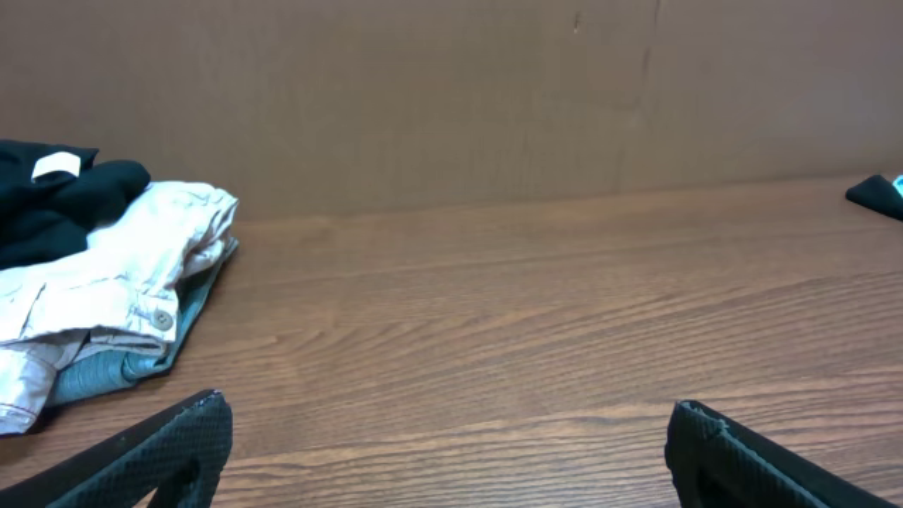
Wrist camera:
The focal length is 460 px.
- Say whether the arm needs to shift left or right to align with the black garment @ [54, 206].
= left
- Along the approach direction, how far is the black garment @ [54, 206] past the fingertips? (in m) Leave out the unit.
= 0.283
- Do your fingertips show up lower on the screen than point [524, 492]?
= no
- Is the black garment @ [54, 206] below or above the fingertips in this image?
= above
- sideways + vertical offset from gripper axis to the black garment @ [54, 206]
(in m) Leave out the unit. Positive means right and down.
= -0.330, 0.057
